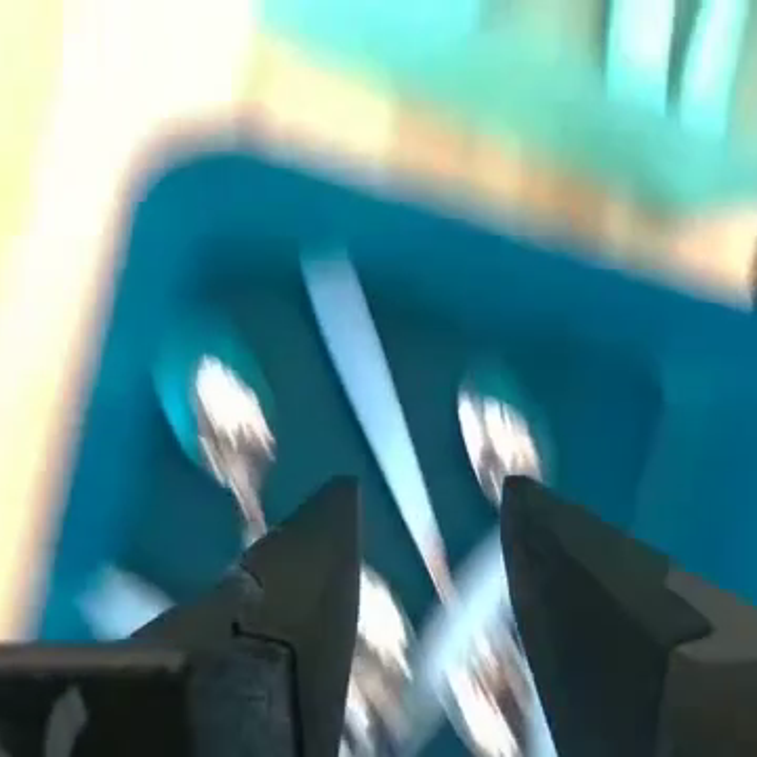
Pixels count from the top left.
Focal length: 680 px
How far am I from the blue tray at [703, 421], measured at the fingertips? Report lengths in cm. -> About 13.7 centimetres from the blue tray at [703, 421].
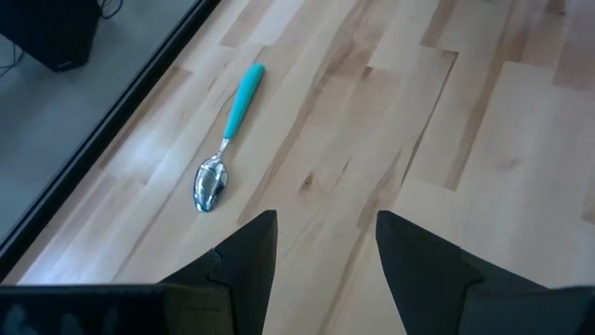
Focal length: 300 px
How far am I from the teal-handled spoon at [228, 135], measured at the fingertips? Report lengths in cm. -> About 25.6 centimetres from the teal-handled spoon at [228, 135].
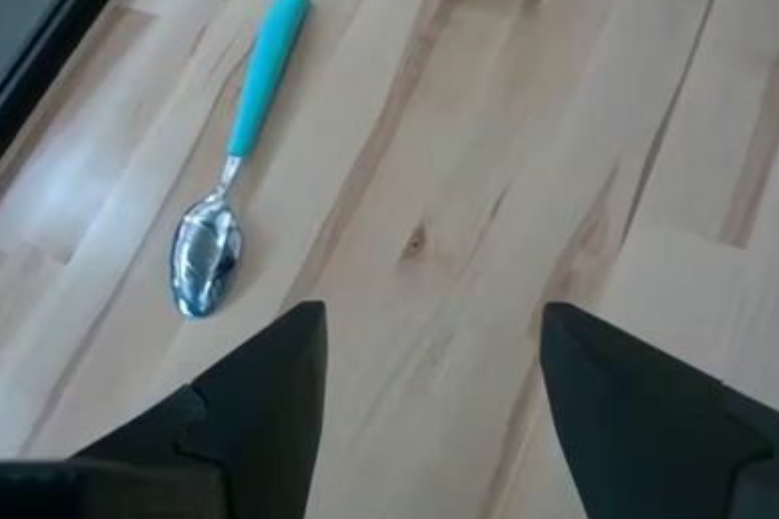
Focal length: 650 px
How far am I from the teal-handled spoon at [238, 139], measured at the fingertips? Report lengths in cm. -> About 25.3 centimetres from the teal-handled spoon at [238, 139].
